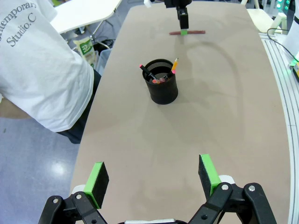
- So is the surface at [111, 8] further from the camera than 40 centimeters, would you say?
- yes
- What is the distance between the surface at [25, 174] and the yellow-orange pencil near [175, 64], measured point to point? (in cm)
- 216.8 centimeters
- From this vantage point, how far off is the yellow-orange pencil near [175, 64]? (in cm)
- 38.2 centimeters
